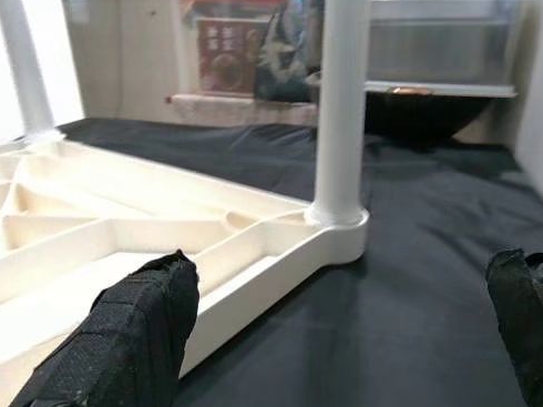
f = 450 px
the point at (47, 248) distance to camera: 34.7 centimeters
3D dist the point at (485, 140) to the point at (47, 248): 76.5 centimeters
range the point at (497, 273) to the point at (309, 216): 29.2 centimeters
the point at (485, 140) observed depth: 82.9 centimeters
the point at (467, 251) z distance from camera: 38.7 centimeters
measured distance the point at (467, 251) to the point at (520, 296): 33.0 centimeters
